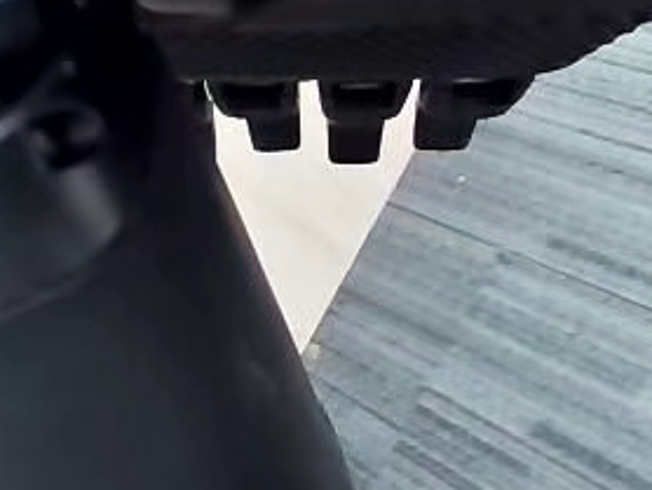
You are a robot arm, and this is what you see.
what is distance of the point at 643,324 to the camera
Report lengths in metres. The point at 643,324 sits about 0.589 m away.
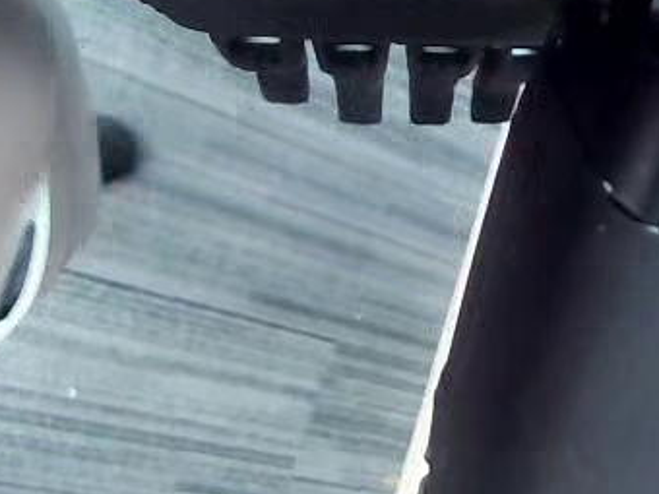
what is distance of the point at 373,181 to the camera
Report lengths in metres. The point at 373,181 sits about 0.653 m away.
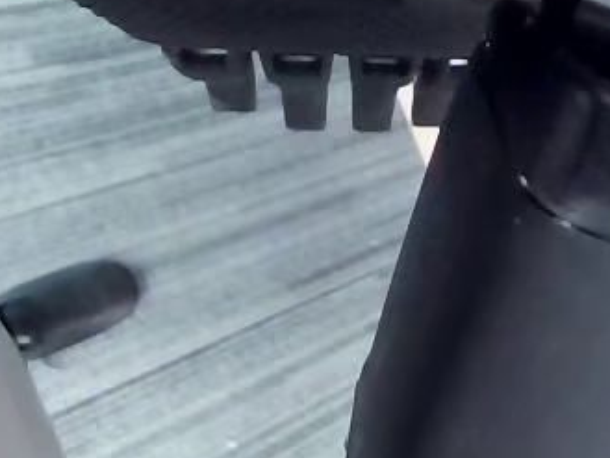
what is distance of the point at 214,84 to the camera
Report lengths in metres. The point at 214,84 sits about 0.137 m away.
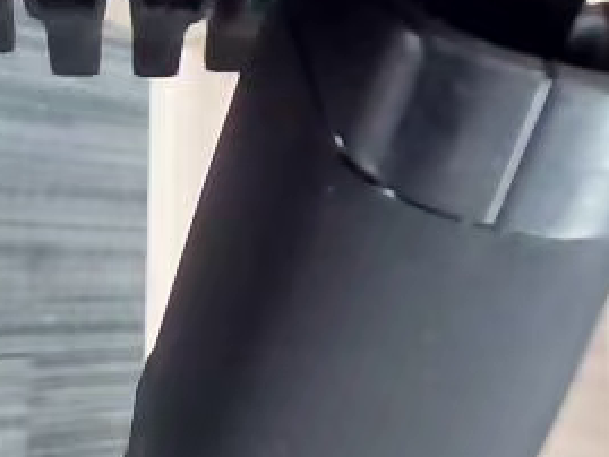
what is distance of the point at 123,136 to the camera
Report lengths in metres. The point at 123,136 sits about 0.676 m away.
